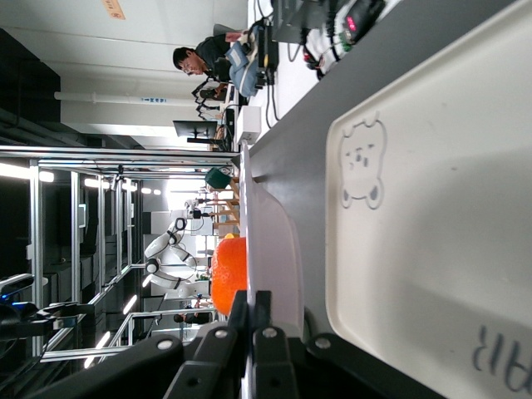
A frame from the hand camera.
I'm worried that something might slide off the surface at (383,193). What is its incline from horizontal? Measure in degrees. 1 degree
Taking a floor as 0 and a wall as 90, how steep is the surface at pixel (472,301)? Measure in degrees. 0 degrees
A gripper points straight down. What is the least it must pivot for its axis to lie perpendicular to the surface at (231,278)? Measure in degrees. 56 degrees
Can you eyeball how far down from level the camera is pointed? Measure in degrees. 10 degrees
